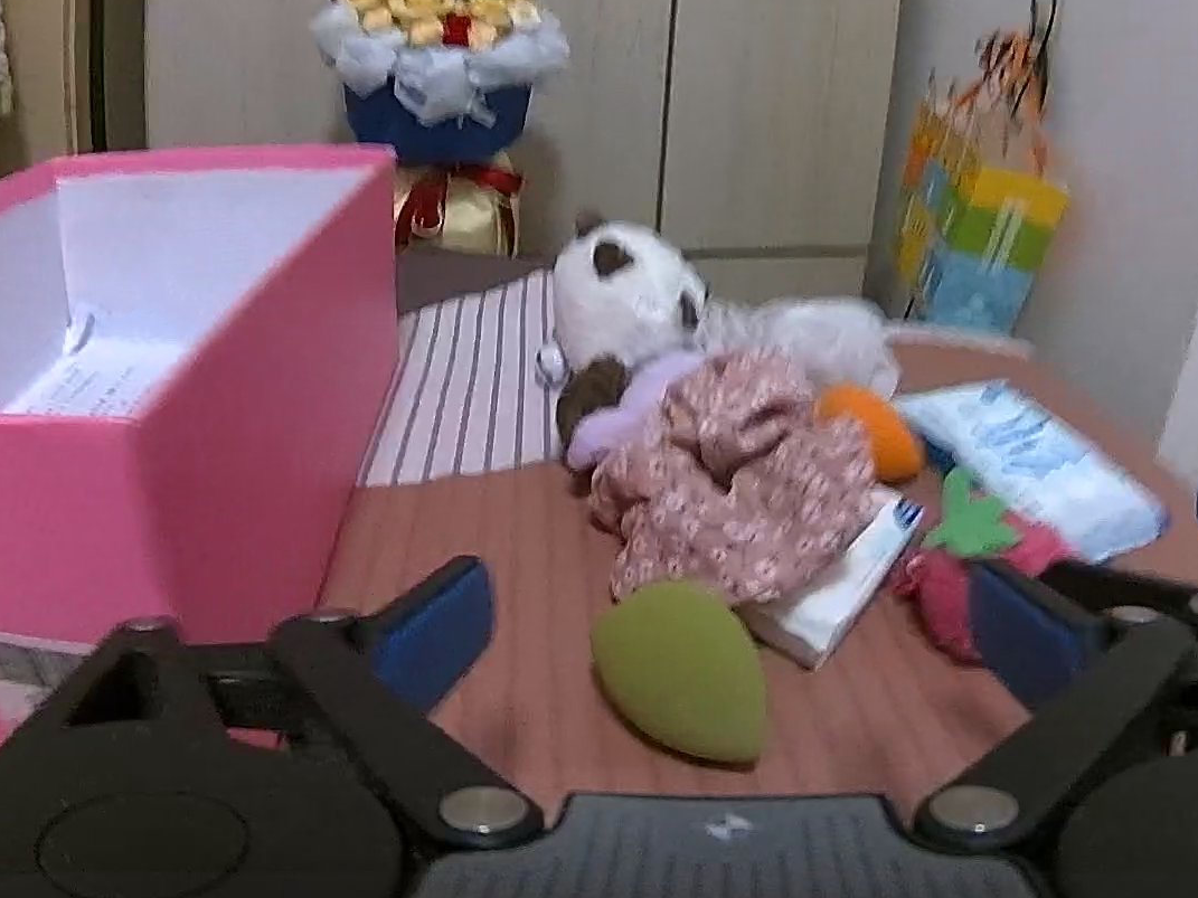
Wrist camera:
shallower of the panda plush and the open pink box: The open pink box.
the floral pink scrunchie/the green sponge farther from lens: The floral pink scrunchie.
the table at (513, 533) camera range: 11.5in.
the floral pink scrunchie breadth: 3.5in.
